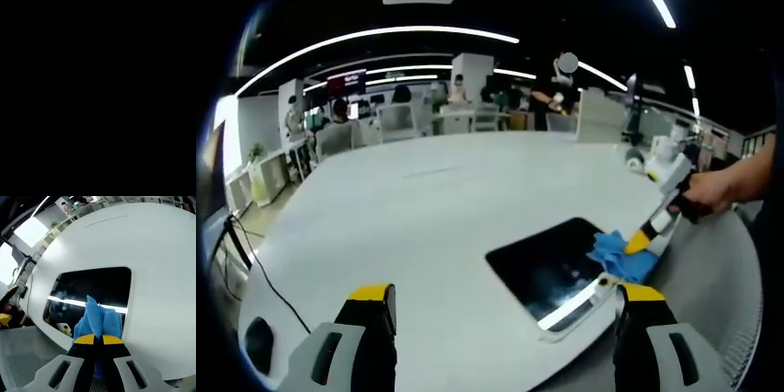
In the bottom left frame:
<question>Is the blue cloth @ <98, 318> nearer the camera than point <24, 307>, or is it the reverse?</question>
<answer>The blue cloth @ <98, 318></answer>
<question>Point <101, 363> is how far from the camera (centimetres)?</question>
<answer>8 centimetres</answer>
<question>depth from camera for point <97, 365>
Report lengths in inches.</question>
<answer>3 inches</answer>
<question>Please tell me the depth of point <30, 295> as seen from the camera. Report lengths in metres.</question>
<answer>0.36 metres</answer>
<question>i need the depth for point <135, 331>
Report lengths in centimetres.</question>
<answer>11 centimetres</answer>
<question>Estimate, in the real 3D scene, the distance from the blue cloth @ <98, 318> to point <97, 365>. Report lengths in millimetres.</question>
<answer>65 millimetres</answer>
